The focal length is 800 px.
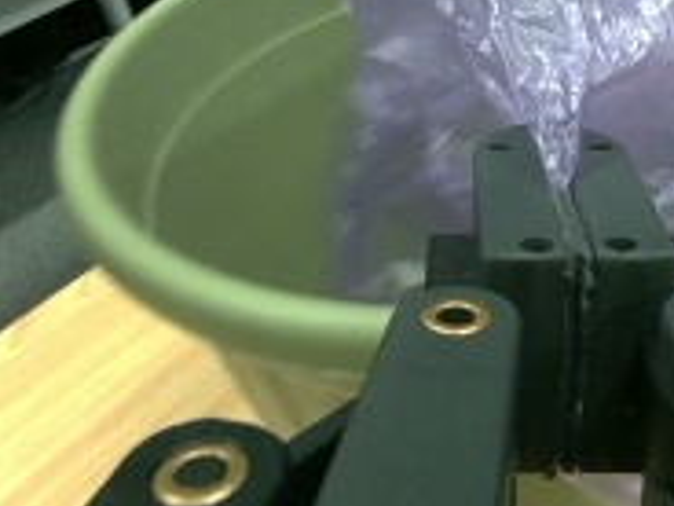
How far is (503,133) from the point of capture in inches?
4.51

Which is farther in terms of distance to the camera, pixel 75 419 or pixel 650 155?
pixel 75 419

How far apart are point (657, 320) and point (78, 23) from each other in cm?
236.5

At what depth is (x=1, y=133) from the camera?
206.5cm

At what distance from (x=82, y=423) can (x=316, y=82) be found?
0.211m

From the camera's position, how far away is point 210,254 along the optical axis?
25.2cm

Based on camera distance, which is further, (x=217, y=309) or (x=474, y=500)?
(x=217, y=309)

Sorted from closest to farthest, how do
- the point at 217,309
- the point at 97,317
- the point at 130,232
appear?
the point at 217,309 < the point at 130,232 < the point at 97,317

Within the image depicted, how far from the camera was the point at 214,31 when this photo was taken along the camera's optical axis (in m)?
0.259

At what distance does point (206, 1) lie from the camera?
10.10 inches

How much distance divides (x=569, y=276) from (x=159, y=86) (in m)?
0.182

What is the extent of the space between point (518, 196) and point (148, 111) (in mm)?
164

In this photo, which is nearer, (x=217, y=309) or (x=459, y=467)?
(x=459, y=467)

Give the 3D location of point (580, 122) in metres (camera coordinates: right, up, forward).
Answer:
(0.036, 0.019, 0.114)

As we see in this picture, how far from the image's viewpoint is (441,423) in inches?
2.45

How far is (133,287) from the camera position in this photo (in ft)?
0.531

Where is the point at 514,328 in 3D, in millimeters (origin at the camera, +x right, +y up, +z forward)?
(16, -7, 72)

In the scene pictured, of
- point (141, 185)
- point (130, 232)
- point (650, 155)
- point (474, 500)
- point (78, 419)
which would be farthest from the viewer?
point (78, 419)

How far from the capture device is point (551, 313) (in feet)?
0.272

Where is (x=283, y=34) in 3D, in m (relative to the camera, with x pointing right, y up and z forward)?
(-0.018, 0.076, 0.279)

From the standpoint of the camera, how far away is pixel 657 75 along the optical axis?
0.392 feet

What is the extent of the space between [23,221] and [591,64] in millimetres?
1768
